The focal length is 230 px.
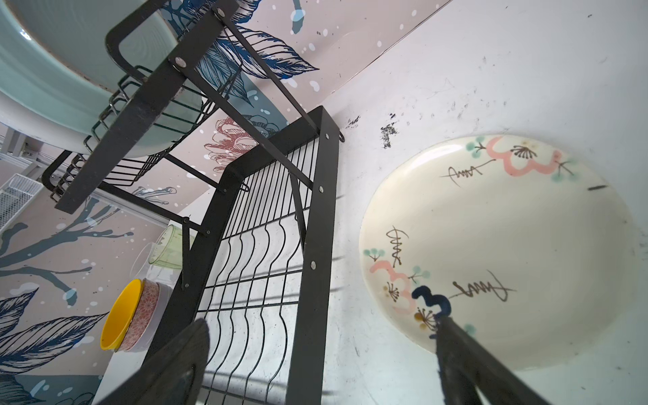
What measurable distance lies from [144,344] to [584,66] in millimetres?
700

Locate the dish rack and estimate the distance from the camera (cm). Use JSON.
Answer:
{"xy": [316, 217], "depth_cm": 26.6}

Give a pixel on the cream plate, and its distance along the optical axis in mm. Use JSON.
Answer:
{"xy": [498, 245], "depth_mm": 190}

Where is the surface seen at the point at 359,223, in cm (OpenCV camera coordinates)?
(4.8, 3.0, 30.1)

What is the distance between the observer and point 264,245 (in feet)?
1.242

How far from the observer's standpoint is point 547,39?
260 millimetres

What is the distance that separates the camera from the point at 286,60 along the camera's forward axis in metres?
0.516

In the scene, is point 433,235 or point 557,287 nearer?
point 557,287

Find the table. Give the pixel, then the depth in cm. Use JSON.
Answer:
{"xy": [525, 70], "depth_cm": 25.9}

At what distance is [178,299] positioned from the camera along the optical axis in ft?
1.229

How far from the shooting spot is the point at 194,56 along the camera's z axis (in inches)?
7.76

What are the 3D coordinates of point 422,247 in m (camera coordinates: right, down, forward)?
(0.099, 0.045, 0.228)

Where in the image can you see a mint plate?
(52, 70)

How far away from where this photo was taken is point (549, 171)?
0.186 m

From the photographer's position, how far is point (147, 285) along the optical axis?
42.3cm

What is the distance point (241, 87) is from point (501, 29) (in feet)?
1.673

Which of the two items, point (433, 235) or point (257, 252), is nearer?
point (433, 235)

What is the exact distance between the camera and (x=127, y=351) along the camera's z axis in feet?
1.281

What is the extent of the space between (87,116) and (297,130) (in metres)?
0.280

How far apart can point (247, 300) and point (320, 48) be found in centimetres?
49.2

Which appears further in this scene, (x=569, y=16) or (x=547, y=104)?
(x=569, y=16)
